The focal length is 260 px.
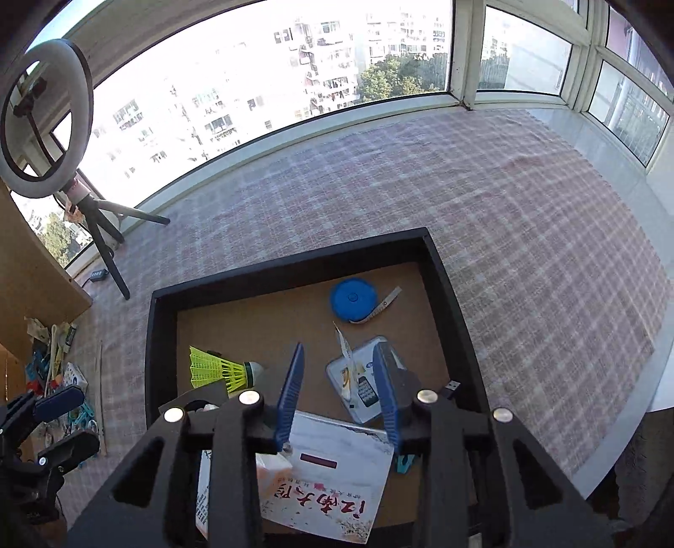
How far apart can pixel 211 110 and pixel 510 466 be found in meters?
0.552

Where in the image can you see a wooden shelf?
(38,270)

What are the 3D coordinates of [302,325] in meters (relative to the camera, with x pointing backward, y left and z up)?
(-0.284, 0.040, -0.050)

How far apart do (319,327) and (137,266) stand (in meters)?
0.367

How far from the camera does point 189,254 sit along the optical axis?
36.1 centimetres

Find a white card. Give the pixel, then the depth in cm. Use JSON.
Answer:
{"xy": [365, 382], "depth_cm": 22.4}

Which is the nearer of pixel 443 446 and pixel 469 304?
pixel 443 446

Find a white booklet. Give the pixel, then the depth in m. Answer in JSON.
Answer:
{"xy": [333, 481], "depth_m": 0.173}

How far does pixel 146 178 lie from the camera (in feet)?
1.290

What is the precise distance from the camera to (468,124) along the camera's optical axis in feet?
1.465

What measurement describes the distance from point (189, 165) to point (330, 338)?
442mm

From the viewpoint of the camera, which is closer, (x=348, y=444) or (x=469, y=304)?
(x=348, y=444)

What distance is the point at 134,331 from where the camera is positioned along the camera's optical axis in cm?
30.8

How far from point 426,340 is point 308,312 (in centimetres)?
13.5

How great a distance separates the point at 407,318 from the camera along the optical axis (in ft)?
0.897

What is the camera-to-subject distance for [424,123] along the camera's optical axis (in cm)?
45.4

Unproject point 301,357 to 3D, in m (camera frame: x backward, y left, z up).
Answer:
(-0.110, 0.016, -0.034)

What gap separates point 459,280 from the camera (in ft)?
0.944

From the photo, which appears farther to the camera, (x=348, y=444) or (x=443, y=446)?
(x=348, y=444)

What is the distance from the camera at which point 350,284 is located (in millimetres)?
284
